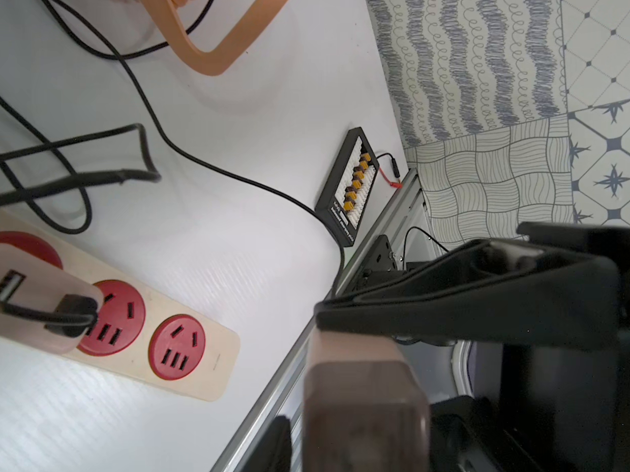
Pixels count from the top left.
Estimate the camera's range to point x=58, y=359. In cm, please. It's about 20.1 cm away.
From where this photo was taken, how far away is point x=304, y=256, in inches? About 14.6 in.
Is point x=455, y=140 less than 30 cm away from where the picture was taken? No
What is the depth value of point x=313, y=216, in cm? Its depth is about 39.1 cm.
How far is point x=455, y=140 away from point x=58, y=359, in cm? Best guess: 60.4 cm.
